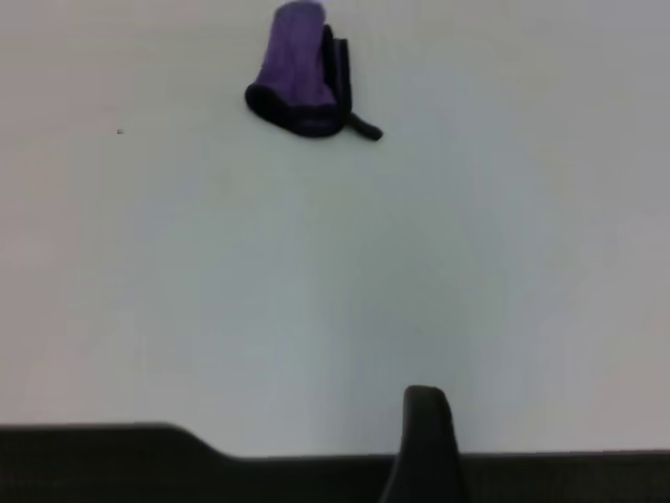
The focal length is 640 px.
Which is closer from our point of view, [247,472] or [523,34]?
[247,472]

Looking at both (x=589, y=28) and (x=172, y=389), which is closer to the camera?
(x=172, y=389)

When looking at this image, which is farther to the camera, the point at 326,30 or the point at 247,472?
the point at 326,30

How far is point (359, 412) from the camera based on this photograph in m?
0.468

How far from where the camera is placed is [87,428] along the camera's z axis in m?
0.465

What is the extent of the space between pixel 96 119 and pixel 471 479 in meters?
0.437

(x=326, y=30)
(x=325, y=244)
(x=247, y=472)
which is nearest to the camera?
(x=247, y=472)

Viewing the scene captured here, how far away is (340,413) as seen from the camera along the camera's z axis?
468 mm

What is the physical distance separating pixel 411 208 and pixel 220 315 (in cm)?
18.3

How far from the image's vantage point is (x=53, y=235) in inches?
20.93

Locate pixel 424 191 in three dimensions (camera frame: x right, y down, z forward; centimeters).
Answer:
(8.2, -5.7, 54.7)

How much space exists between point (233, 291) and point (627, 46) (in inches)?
17.27

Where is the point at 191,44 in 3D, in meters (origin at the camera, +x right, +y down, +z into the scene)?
(-0.132, -0.204, 0.615)

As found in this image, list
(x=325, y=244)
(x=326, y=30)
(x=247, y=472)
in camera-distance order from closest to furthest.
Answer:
(x=247, y=472), (x=325, y=244), (x=326, y=30)

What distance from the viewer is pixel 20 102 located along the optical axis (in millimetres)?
587

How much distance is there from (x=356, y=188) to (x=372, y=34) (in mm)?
173

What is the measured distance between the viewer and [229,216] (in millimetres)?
538

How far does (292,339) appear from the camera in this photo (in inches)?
19.39

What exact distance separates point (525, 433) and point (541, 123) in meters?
0.277

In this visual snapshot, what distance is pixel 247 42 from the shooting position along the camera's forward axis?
61.6cm

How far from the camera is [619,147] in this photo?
0.565 metres

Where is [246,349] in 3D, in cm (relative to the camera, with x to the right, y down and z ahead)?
(-6.4, 7.1, 49.0)

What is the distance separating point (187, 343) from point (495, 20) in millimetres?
425
